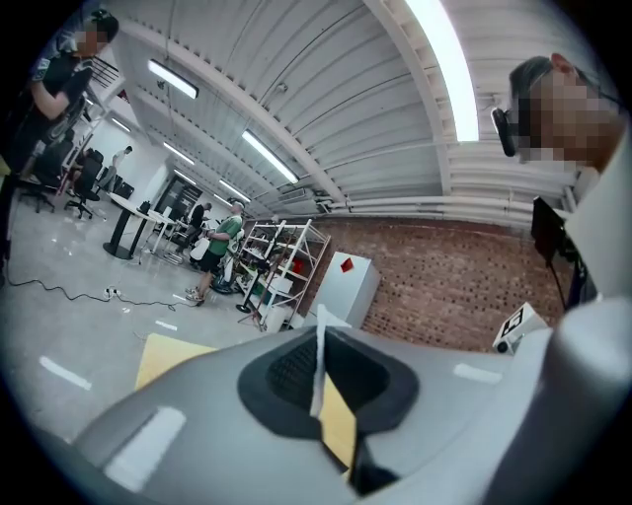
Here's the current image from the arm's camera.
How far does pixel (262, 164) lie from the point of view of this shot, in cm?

~304.5 cm

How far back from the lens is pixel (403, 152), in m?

~1.544 m

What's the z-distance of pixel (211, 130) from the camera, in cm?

~228.3 cm

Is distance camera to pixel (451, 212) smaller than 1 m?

nope

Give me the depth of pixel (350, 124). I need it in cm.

~149.0 cm

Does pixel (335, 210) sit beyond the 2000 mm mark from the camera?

yep

